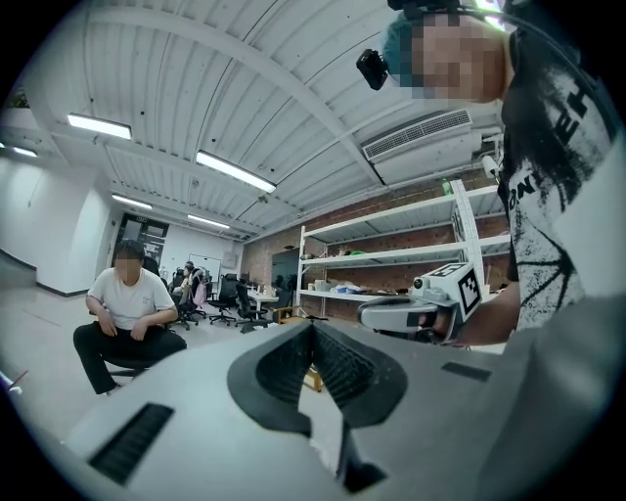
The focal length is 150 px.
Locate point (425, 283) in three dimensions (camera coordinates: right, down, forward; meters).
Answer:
(0.189, 0.055, 0.205)

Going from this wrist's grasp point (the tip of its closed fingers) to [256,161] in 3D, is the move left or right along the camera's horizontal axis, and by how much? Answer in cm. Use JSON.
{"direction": "left", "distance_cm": 87.4}

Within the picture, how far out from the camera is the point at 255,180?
1.96m

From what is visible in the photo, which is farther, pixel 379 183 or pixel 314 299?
pixel 314 299

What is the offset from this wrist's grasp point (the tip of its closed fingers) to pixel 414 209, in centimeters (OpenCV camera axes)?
(99.4, -44.3, 113.4)

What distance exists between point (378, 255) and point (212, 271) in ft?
18.29

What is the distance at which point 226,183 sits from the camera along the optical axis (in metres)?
2.35

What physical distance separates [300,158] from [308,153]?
0.517 ft

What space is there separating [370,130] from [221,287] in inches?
166.37

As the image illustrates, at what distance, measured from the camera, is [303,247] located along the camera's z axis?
2252mm

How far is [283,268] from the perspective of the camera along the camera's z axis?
2922 mm

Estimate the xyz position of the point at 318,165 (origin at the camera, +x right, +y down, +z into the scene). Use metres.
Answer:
(0.112, -1.338, 2.162)

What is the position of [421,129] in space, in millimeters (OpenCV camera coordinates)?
(1147, -1259, 1069)

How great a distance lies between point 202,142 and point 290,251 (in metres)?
2.36

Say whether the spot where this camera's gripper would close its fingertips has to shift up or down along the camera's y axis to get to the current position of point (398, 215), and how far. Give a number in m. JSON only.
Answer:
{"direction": "up", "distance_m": 0.420}

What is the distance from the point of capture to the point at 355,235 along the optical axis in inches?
84.91

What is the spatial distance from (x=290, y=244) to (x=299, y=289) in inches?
68.84

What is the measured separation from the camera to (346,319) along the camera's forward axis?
83.53 inches

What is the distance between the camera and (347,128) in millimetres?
1456

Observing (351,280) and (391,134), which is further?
(351,280)

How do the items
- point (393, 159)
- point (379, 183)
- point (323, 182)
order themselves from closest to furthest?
point (393, 159)
point (379, 183)
point (323, 182)

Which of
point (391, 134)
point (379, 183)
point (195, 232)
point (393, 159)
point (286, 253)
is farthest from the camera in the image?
point (195, 232)

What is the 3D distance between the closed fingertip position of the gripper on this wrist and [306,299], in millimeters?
2798

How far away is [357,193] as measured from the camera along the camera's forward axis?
231.1 centimetres

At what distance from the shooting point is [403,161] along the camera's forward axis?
1.47m

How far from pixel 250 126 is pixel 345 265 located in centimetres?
234.2

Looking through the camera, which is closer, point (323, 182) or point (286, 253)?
point (323, 182)
